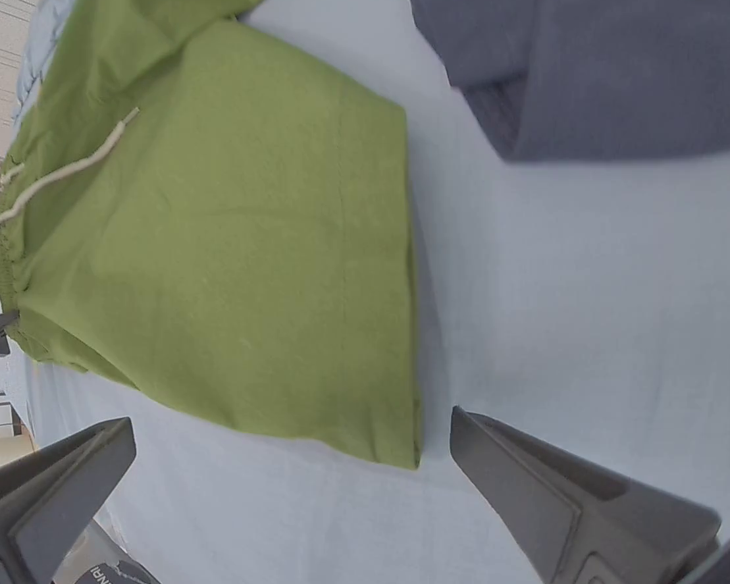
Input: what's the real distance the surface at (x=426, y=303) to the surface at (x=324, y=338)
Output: around 3.8 cm
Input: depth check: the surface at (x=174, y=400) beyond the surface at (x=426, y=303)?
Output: yes
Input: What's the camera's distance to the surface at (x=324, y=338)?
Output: around 12.1 cm
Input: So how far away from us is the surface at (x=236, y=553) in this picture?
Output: around 15.6 cm
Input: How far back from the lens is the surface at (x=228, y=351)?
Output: around 14.1 cm
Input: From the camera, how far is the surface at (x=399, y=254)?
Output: around 11.4 cm
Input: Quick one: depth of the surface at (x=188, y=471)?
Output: around 17.4 cm
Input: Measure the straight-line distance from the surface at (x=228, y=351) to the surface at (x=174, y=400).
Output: around 4.4 cm
